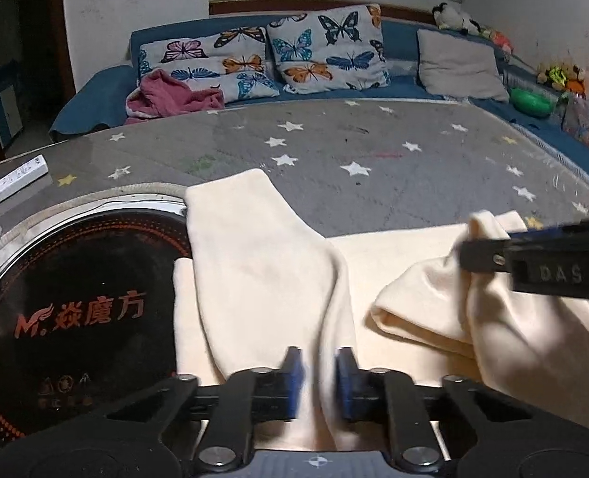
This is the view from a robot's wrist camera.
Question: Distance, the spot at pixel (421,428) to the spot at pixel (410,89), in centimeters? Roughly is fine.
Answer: around 195 centimeters

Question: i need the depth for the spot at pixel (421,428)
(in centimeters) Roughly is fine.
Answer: around 6 centimeters

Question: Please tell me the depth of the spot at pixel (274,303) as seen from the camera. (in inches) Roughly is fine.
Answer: around 8 inches

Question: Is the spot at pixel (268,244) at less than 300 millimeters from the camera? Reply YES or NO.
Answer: YES

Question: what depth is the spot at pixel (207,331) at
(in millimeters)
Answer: around 182 millimeters

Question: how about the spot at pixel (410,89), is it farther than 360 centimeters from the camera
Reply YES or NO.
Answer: NO

